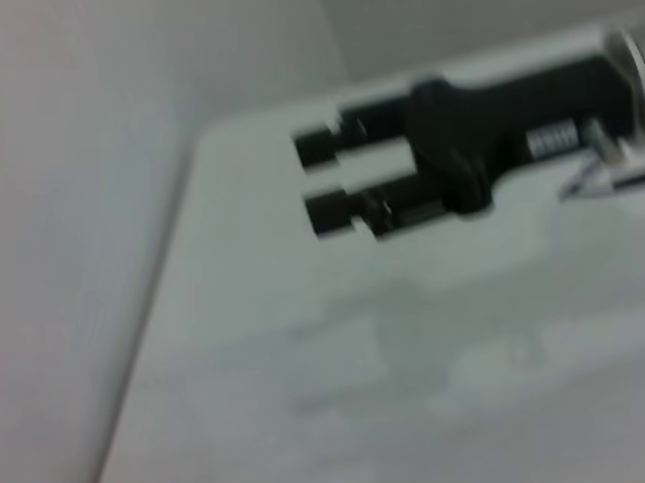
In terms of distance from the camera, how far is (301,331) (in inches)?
20.60

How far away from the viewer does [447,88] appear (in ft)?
1.300

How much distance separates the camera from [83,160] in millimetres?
550

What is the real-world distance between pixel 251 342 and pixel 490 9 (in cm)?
63.9

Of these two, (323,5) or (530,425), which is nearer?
(530,425)

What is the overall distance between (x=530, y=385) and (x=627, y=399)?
46 mm

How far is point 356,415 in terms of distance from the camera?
46.9cm

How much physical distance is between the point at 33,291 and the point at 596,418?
29.3 cm

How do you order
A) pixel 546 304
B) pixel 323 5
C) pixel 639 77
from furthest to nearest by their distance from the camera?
pixel 323 5 > pixel 546 304 > pixel 639 77

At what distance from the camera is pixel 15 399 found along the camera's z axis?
0.456 m

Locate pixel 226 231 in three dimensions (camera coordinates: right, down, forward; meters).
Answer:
(-0.065, -0.007, 0.611)

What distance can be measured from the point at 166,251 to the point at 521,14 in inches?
23.21

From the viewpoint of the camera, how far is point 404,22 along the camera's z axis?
3.444 ft

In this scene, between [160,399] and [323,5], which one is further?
[323,5]

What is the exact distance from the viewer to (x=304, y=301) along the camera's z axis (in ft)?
1.771

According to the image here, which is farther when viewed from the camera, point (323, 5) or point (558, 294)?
point (323, 5)

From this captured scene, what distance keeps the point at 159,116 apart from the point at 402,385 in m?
0.296

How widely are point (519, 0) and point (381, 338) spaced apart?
641 mm

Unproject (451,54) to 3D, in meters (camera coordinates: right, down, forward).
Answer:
(0.154, -0.224, 1.074)

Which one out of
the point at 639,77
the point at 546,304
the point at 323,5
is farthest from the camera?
the point at 323,5

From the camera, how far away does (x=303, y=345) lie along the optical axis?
51.5cm

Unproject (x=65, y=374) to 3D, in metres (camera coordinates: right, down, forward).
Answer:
(-0.141, 0.073, 0.500)

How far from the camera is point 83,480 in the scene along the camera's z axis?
1.644 ft
